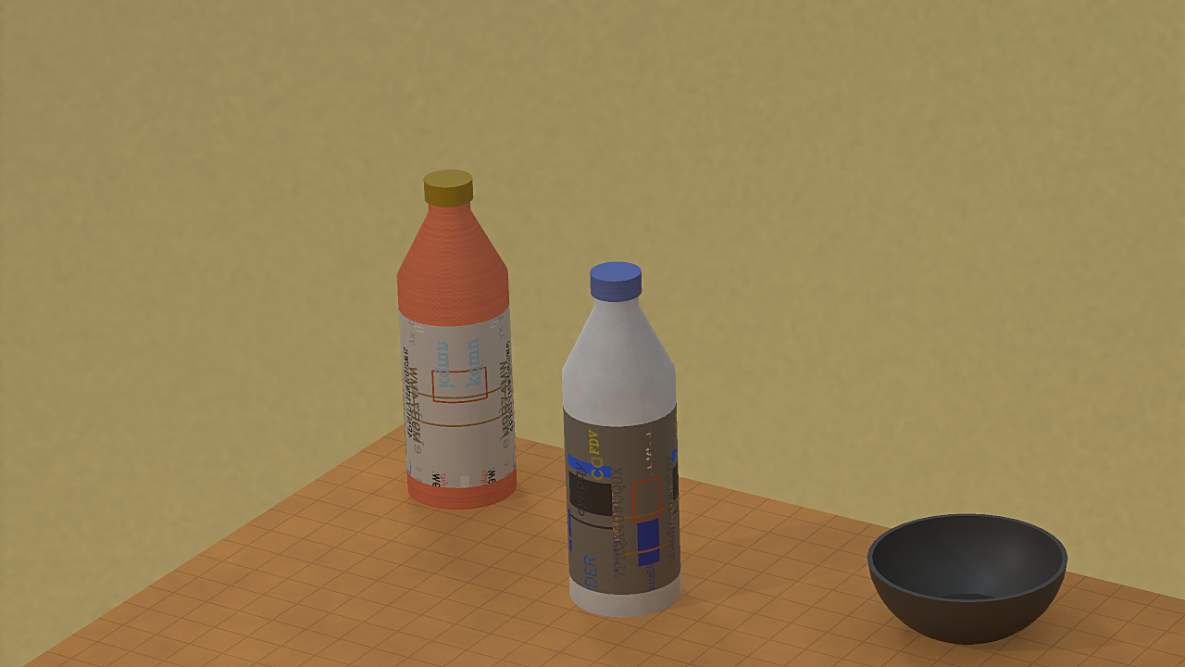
which nearer the bowl at [967, 575] vs the spot at [855, 84]	the bowl at [967, 575]
which nearer the spot at [916, 183] vs the spot at [889, 572]	the spot at [889, 572]
the bottle at [621, 456] distance from viewpoint	2.73 metres
distance from camera to the spot at [665, 608]	2.78 metres
